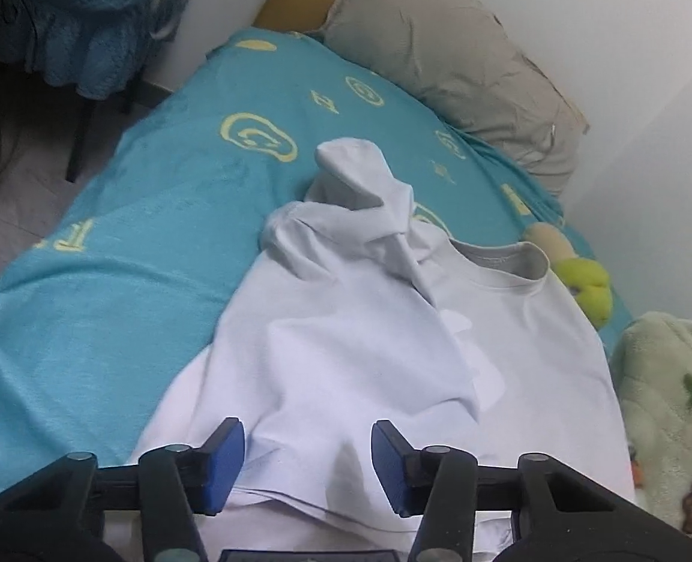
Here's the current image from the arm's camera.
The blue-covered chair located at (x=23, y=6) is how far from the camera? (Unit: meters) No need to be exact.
0.48
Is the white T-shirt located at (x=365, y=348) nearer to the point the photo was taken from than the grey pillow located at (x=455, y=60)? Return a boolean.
true
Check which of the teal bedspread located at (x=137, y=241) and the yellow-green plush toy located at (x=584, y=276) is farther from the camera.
yellow-green plush toy
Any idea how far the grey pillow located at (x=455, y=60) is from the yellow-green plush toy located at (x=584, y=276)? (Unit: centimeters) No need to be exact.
52
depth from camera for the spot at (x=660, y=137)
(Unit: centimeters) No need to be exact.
108
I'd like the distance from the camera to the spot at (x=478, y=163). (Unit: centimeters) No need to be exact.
84
